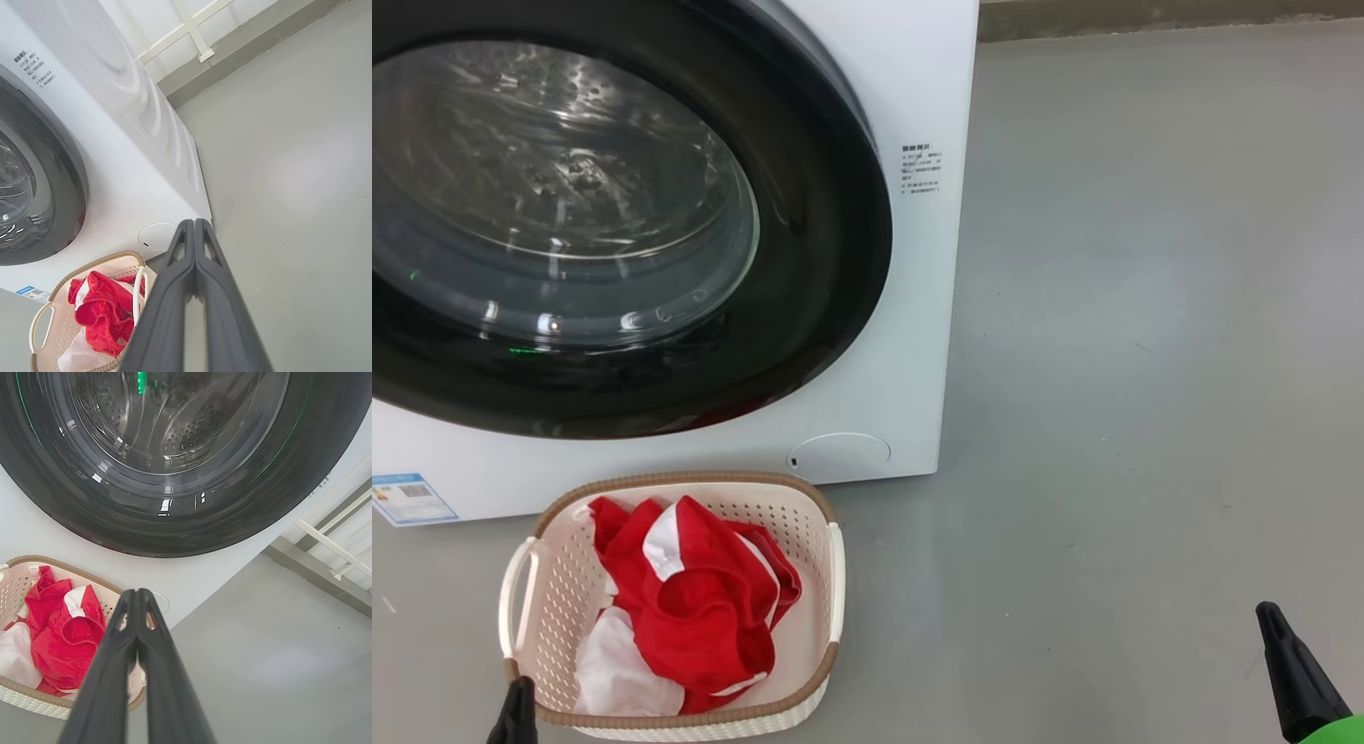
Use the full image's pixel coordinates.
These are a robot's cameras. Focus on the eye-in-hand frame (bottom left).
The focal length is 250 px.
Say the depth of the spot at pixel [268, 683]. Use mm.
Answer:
878mm
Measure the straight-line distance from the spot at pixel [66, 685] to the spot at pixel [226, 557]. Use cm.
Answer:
36.5cm
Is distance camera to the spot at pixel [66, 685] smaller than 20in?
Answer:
yes
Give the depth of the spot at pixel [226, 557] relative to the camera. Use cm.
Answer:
49.3cm
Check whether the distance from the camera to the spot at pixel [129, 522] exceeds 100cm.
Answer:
no
